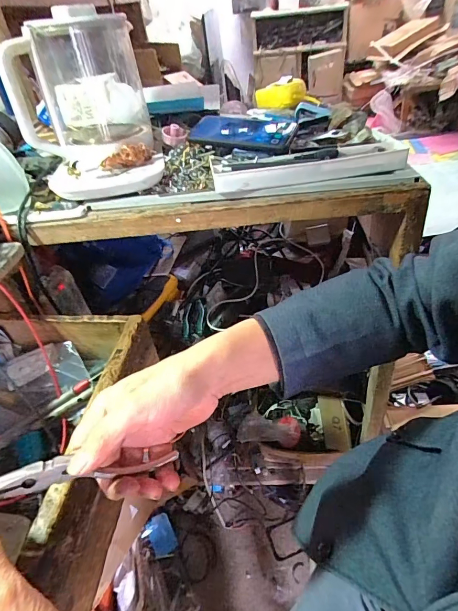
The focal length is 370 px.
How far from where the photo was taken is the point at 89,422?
30.1cm

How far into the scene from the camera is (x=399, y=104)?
2.122 meters

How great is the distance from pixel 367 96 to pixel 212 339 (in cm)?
271.8

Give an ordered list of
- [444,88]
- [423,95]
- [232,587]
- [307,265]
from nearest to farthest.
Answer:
1. [307,265]
2. [232,587]
3. [444,88]
4. [423,95]

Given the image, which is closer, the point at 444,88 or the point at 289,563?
the point at 289,563

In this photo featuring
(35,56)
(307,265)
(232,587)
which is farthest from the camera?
(232,587)

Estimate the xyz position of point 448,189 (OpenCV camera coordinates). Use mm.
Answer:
(901, -476, 1490)

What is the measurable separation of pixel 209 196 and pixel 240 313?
386mm

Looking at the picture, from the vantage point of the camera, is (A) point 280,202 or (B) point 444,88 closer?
(A) point 280,202

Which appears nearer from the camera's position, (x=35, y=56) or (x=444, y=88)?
(x=35, y=56)

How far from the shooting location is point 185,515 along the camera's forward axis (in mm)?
1002

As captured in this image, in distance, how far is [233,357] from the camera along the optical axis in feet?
1.078

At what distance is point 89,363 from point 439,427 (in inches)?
18.41

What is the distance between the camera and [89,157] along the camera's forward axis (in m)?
0.553

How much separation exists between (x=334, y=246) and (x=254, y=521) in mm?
722

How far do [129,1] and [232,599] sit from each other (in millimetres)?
1993

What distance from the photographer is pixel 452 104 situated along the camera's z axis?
2.050 m

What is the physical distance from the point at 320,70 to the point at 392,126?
66.1cm

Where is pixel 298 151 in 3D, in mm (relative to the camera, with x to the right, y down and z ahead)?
(101, -224, 528)

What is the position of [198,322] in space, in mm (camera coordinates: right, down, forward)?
(-65, 35, 814)

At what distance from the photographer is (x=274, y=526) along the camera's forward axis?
959 mm

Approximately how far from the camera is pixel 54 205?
55.1 centimetres

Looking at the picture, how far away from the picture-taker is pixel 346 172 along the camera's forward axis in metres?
0.498
